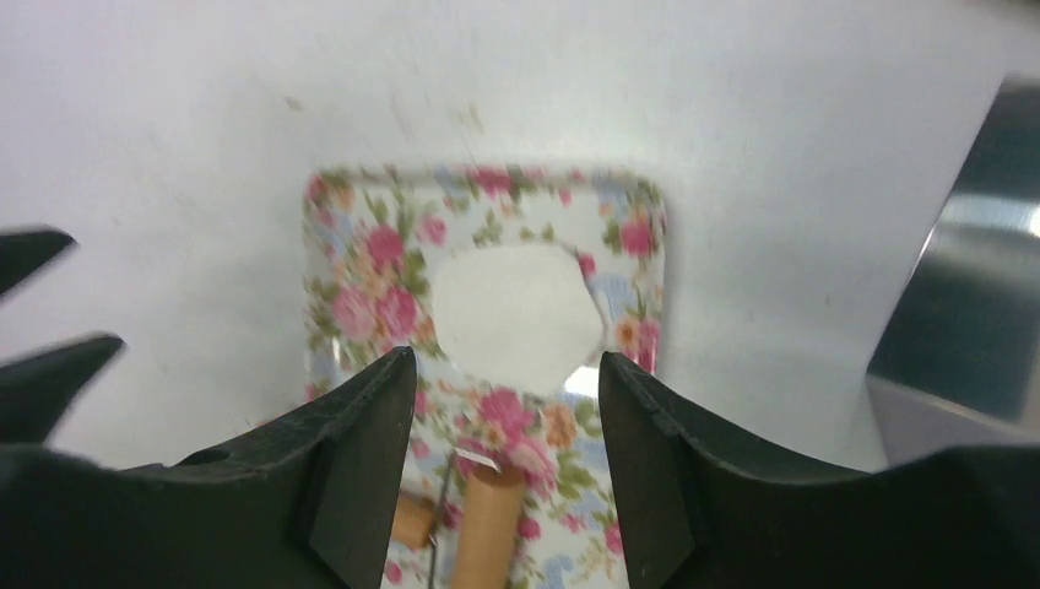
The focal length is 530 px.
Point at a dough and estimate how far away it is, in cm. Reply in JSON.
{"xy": [518, 322], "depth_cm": 29.4}
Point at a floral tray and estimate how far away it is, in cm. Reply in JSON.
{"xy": [388, 220], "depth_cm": 31.8}
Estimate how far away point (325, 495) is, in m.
0.08
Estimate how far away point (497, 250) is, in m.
0.29
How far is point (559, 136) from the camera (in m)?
0.28
